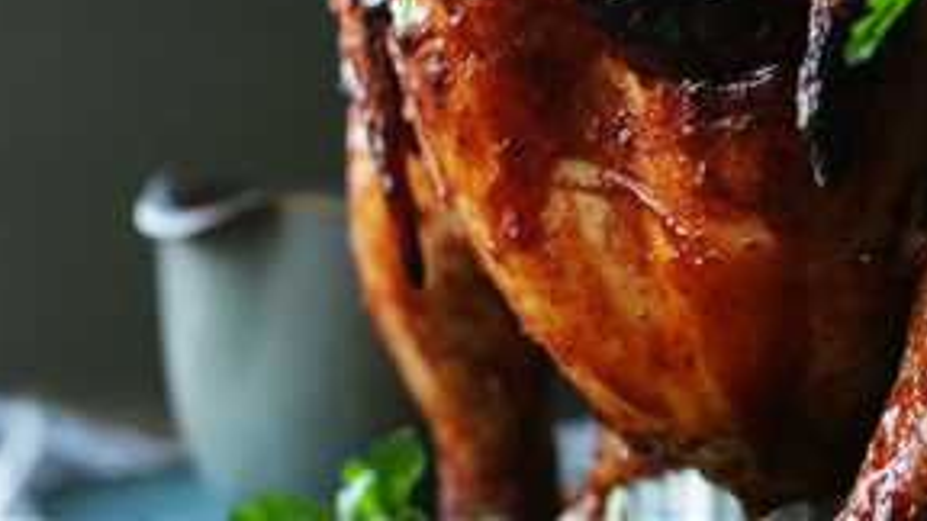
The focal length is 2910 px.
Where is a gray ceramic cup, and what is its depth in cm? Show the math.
Location: (265, 336)
Endpoints: (210, 188), (323, 493)
Span in the image = sqrt((323 - 210)^2 + (493 - 188)^2) = 325 px
Physical span ≈ 8.4 cm
Distance from the camera = focal length * physical span / span in the image = 2910 * 8.4 / 325 = 75.2 cm
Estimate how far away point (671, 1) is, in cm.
50.4
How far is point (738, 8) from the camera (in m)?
0.502
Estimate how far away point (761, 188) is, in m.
0.506
